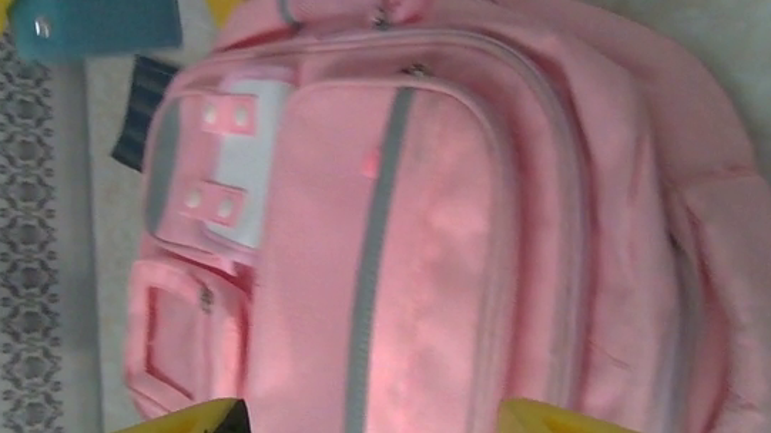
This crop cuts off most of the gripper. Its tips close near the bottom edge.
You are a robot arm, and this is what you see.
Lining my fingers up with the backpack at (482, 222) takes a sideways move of 4.5 centimetres right.
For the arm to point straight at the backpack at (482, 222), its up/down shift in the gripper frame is 3.5 centimetres down.
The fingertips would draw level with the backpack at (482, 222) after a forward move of 13.8 centimetres.
